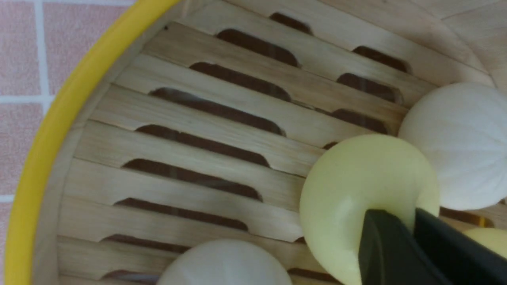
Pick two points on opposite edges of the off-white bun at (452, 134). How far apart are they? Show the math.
Physical size ≈ 5.1 cm
Edge pixels: (452, 84), (452, 209)
Apparent size = 209 - 84 = 125 px
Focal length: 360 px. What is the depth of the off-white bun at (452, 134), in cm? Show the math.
Distance from the camera = focal length * physical size / apparent size = 360 * 5.1 / 125 = 14.7 cm
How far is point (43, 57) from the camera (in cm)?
14.4
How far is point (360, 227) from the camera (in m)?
0.110
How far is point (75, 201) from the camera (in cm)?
12.9
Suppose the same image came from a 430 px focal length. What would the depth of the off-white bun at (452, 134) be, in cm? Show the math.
Distance from the camera = focal length * physical size / apparent size = 430 * 5.1 / 125 = 17.5 cm
